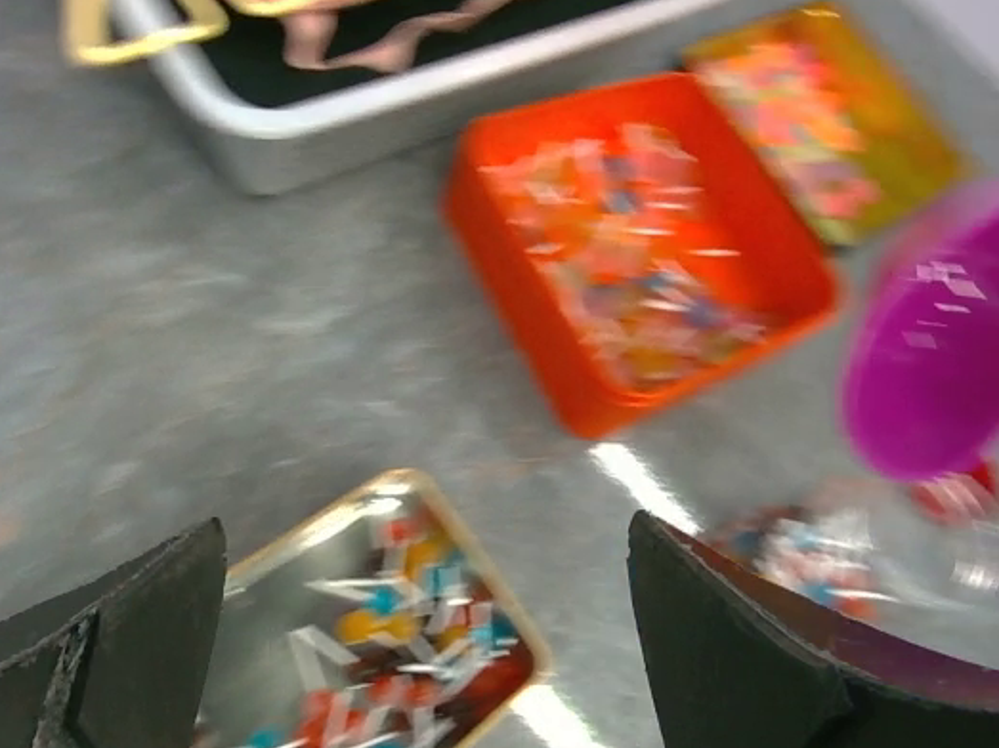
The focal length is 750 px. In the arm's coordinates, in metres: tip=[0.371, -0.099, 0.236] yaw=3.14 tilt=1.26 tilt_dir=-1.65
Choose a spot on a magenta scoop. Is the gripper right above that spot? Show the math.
Magenta scoop: at (938, 384)
Where the gripper would land: (323, 653)
Offset right in the image ≈ 0.127 m
Offset up in the image ≈ 0.042 m
Image right, in the arm's axes = (cos(yaw), sin(yaw)) = (cos(3.14), sin(3.14)) = (-1.000, 0.002)
Image up, in the arm's axes = (-sin(yaw), cos(yaw)) = (-0.002, -1.000)
Move = offset right · image right + offset up · image up = 0.127 · (-1.000, 0.002) + 0.042 · (-0.002, -1.000) = (-0.127, -0.042) m
New position = tip + move = (0.371, -0.099) + (-0.127, -0.042) = (0.244, -0.141) m
Distance to move = √((-0.127)² + (-0.042)²) = 0.134 m
Lined up (within 0.02 m)? 0.134 ≥ 0.02, so no
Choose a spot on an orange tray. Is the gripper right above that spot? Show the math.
Orange tray: at (780, 279)
Where the gripper would land: (323, 653)
Offset right in the image ≈ 0.269 m
Offset up in the image ≈ 0.227 m
Image right, in the arm's axes = (cos(yaw), sin(yaw)) = (cos(3.14), sin(3.14)) = (-1.000, 0.002)
Image up, in the arm's axes = (-sin(yaw), cos(yaw)) = (-0.002, -1.000)
Move = offset right · image right + offset up · image up = 0.269 · (-1.000, 0.002) + 0.227 · (-0.002, -1.000) = (-0.269, -0.226) m
New position = tip + move = (0.371, -0.099) + (-0.269, -0.226) = (0.102, -0.325) m
Distance to move = √((-0.269)² + (-0.226)²) = 0.351 m
Lined up (within 0.02 m)? 0.351 ≥ 0.02, so no
